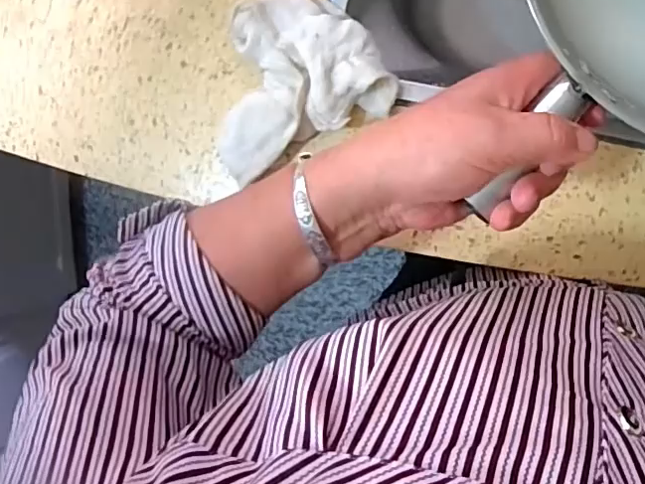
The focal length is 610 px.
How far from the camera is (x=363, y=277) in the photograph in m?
1.283

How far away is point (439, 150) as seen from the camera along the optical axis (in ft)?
0.923

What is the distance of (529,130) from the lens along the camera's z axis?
0.908 feet

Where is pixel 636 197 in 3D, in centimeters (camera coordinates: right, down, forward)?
(24.3, -3.1, 43.1)

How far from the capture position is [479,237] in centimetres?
46.5

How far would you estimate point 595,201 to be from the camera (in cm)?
43.9

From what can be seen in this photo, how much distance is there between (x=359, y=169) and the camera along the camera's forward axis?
0.303 m

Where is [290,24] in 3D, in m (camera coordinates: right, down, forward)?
(-0.031, -0.164, 0.456)

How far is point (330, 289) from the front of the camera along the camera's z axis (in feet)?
4.325

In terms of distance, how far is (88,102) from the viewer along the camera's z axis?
0.527 m

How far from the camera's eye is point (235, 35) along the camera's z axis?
1.531 ft

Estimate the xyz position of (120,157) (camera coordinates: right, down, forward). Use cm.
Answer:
(-18.4, -6.6, 52.6)
